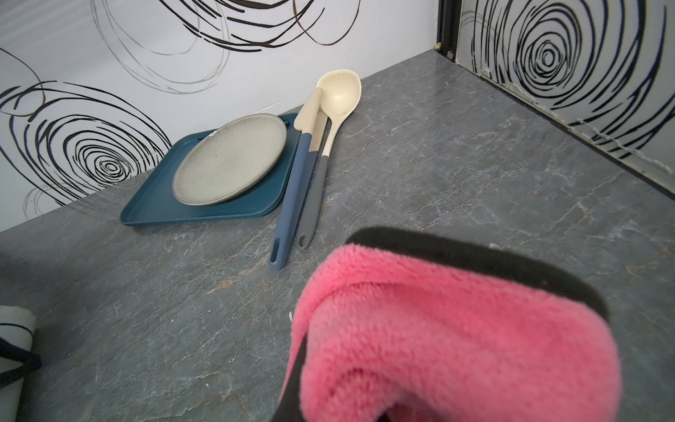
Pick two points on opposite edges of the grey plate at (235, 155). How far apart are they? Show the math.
True size ≈ 20.0 cm
Edge pixels: (175, 197), (285, 124)
Size in pixels = √((285 - 175)² + (197 - 124)²) = 132 px
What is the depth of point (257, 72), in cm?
46.3
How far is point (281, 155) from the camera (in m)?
0.377
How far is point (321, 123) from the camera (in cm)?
37.0
